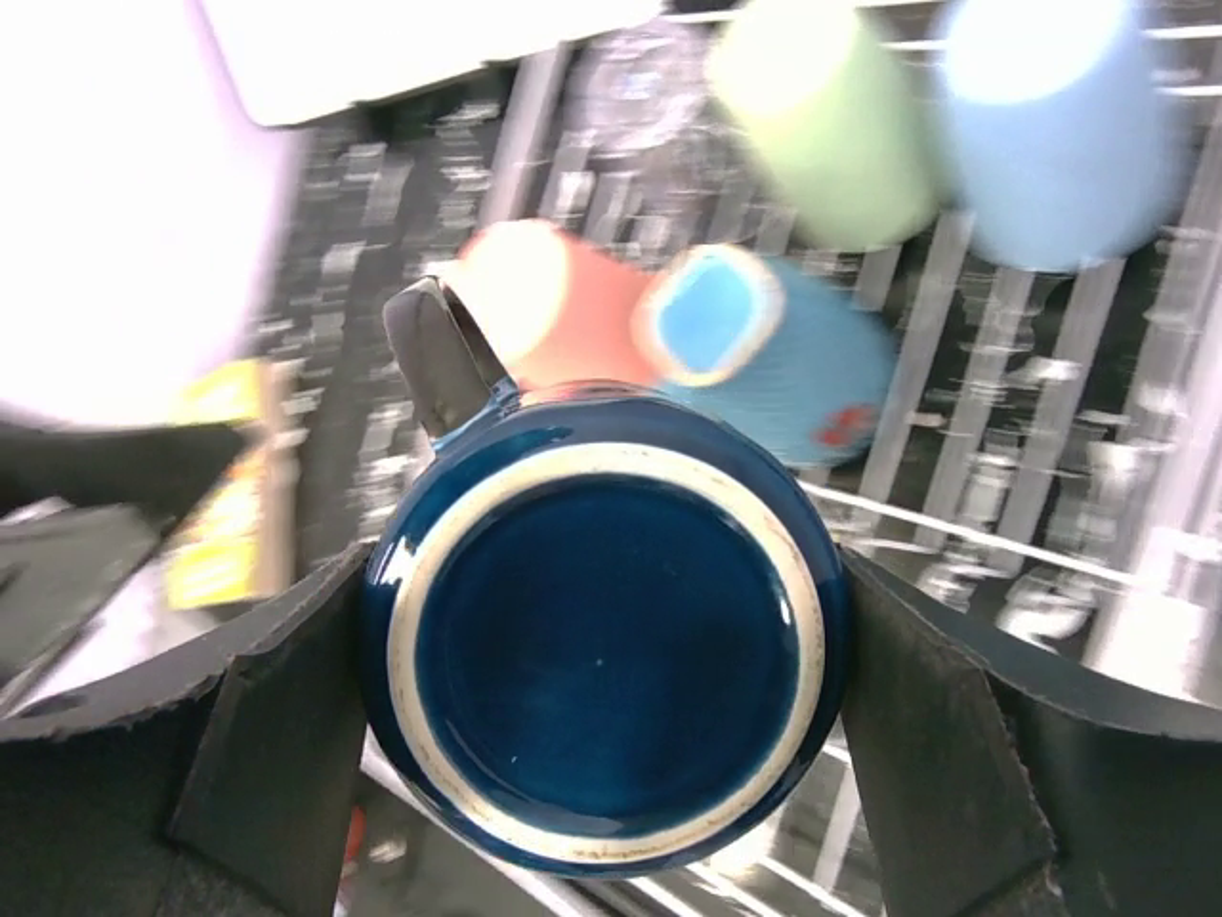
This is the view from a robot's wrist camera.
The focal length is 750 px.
Does the dark navy mug at column 610, row 650 fit in 3 centimetres of space side to side? Answer yes or no.
=> no
So how far away from us is the dark navy mug at column 610, row 650 in this picture (cm)?
=> 12.0 centimetres
